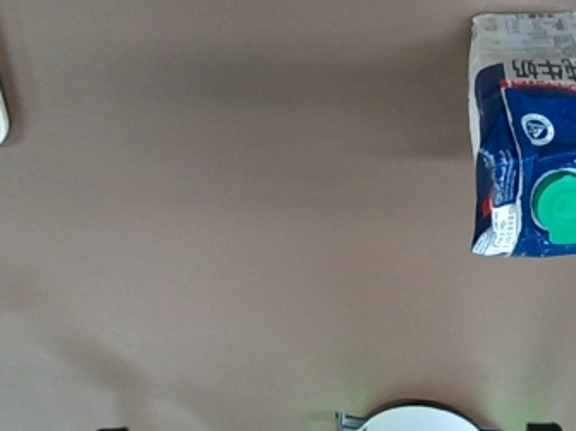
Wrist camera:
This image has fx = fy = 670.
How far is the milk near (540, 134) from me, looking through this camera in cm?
31.3 centimetres
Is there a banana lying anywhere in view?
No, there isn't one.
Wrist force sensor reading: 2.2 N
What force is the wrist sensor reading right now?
The wrist force sensor is reading 2.2 N.
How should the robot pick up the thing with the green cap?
Grip the sides gently without squeezing.
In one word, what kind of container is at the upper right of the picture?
Carton
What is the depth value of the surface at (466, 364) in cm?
64.9 centimetres
